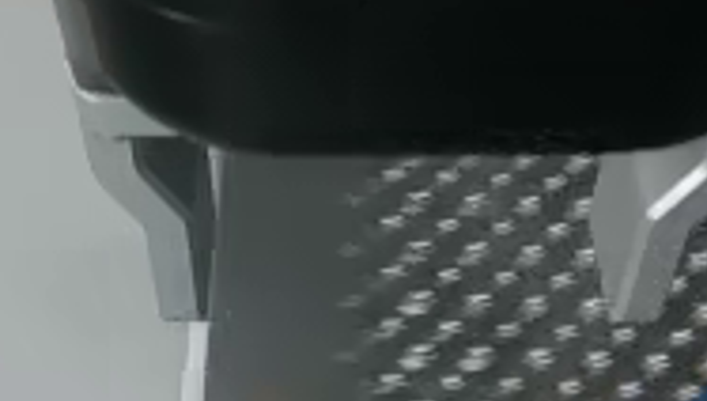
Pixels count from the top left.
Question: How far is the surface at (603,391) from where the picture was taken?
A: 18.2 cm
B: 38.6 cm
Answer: B: 38.6 cm

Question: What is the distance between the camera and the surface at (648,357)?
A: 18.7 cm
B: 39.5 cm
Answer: B: 39.5 cm

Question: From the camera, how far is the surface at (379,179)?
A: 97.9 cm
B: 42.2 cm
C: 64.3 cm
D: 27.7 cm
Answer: B: 42.2 cm

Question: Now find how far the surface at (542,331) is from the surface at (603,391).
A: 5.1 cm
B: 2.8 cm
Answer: B: 2.8 cm

